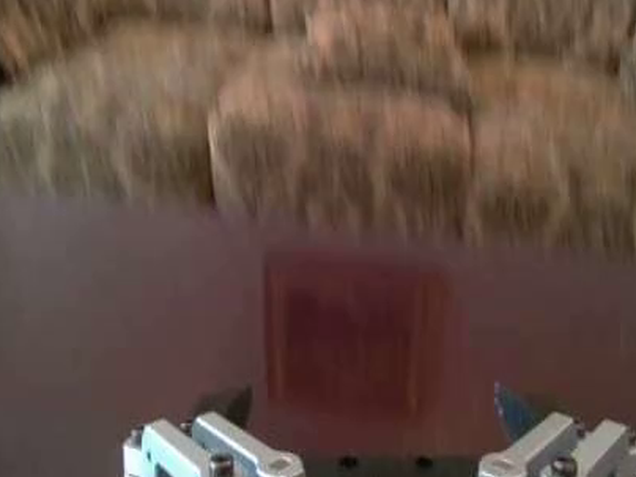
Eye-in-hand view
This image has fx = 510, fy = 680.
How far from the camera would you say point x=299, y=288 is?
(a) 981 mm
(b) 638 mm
b
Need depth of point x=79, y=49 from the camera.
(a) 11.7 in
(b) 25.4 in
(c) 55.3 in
c
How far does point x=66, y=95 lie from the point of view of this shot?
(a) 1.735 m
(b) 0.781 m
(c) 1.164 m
c
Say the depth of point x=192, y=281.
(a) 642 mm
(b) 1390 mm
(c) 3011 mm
a
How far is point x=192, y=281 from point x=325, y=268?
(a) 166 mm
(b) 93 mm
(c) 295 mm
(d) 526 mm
a
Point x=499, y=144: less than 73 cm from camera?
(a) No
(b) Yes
a
